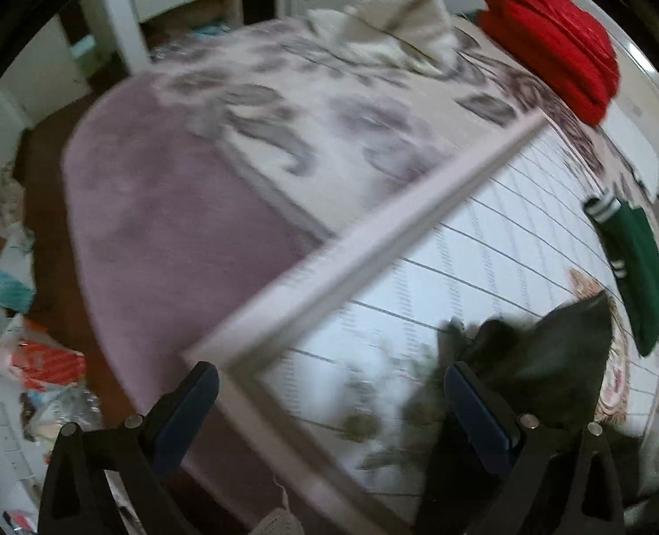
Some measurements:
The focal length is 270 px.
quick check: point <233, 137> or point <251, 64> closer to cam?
point <233, 137>

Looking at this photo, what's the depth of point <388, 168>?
approximately 32.7 cm

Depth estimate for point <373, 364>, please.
approximately 25.2 cm

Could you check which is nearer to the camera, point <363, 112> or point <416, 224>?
point <416, 224>

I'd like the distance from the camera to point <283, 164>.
approximately 31.2 cm

